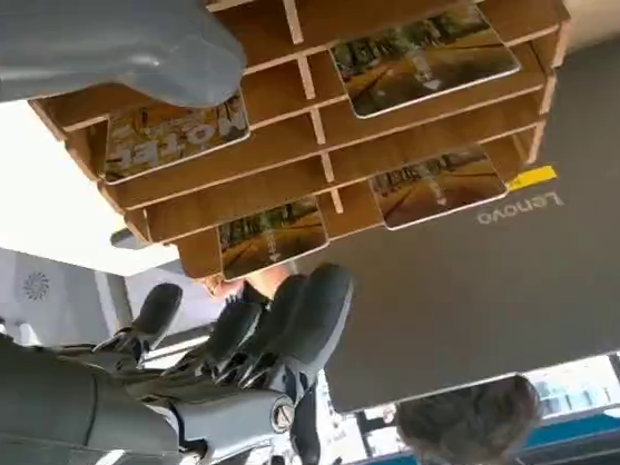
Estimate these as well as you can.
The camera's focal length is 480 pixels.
real length of the card at (277,234) - 0.05 m
